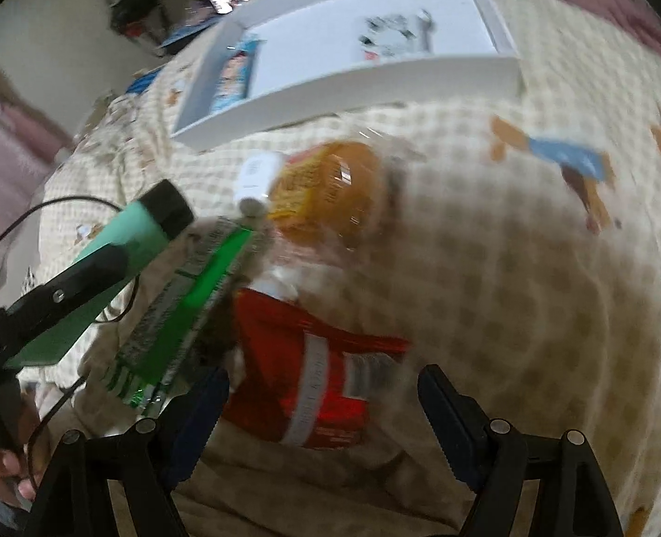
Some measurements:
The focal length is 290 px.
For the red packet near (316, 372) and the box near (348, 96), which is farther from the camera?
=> box
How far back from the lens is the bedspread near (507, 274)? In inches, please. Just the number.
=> 4.1
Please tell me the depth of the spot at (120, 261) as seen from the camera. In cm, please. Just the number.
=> 10.6
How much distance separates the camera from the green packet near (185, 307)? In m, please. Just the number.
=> 0.134
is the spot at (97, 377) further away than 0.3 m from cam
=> no
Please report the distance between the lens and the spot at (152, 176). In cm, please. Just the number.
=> 34.2
